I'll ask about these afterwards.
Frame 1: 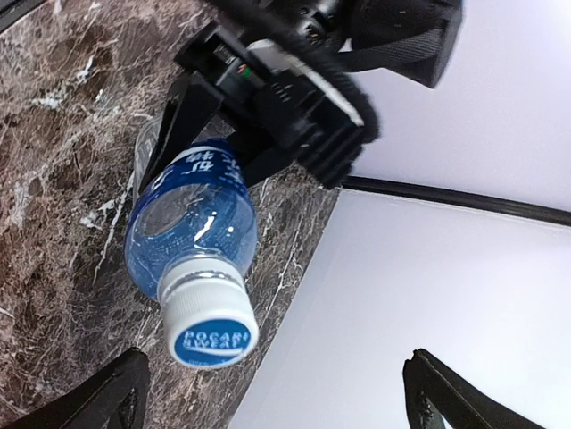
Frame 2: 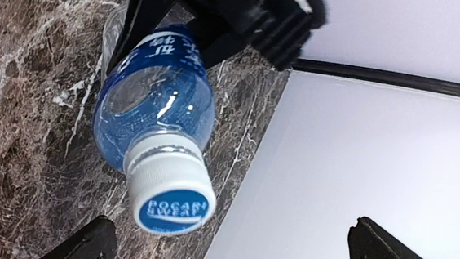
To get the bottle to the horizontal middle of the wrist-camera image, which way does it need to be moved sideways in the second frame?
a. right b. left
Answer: a. right
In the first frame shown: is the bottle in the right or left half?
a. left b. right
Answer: a. left
